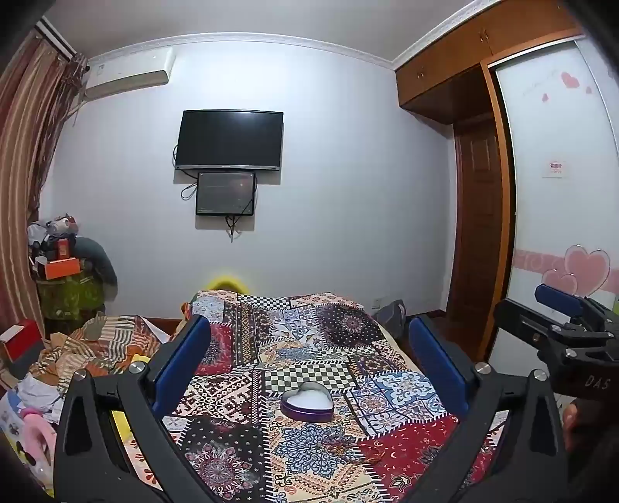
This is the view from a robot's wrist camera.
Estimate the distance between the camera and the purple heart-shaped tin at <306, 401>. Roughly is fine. 0.4 meters
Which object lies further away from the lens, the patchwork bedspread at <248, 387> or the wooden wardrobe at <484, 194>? The wooden wardrobe
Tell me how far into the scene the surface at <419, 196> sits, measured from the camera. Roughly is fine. 1.9 meters
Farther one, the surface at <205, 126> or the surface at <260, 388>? The surface at <205, 126>
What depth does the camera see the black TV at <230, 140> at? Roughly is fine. 1.4 meters
